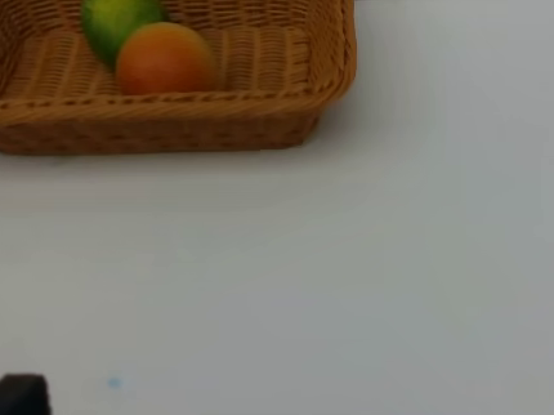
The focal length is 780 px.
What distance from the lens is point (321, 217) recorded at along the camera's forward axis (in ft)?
1.659

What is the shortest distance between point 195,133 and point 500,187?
0.206 metres

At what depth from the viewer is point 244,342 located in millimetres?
445

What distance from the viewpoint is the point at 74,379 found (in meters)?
0.437

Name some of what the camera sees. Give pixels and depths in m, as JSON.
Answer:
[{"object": "tan basket", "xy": [148, 132], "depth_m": 0.526}]

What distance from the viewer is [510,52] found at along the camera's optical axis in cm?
60.7

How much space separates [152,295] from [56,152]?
0.485 feet

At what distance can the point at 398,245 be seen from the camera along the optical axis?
0.485m

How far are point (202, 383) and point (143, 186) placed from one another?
0.529 feet

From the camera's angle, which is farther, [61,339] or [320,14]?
[320,14]

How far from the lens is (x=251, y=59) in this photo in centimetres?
61.5

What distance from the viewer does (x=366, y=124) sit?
0.563 m

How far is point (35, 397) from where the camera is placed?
0.114 m

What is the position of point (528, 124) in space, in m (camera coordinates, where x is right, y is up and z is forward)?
(0.178, 0.059, 0.551)

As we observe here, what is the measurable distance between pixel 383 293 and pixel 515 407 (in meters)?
0.098

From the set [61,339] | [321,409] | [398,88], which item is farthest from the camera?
[398,88]

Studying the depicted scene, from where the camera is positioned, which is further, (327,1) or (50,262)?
(327,1)

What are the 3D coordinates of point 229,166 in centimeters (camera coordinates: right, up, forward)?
(-3.2, 2.8, 54.3)
